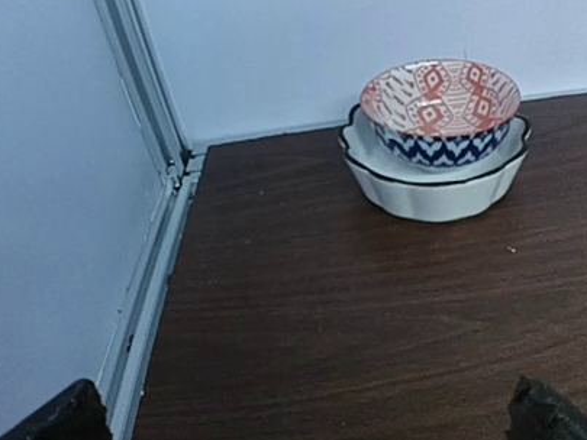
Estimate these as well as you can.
Looking at this photo, which direction (right or left) should the gripper shift to line up with the smaller patterned bowl at x=439, y=103?
A. right B. left

A

In which horizontal direction in the image must the white scalloped bowl at x=436, y=193 be moved to line up with the gripper?
A. left B. right

A

Is the smaller patterned bowl at x=439, y=103 down or up from the white scalloped bowl at x=436, y=193, going by the image?
A. down B. up

B

Would a 10 inches advance along the gripper axis move the fingertips beyond the level of the white scalloped bowl at x=436, y=193?
A. No B. Yes

B

i'm wondering: would 9 inches forward leave the fingertips short of the smaller patterned bowl at x=439, y=103?
A. No B. Yes

B

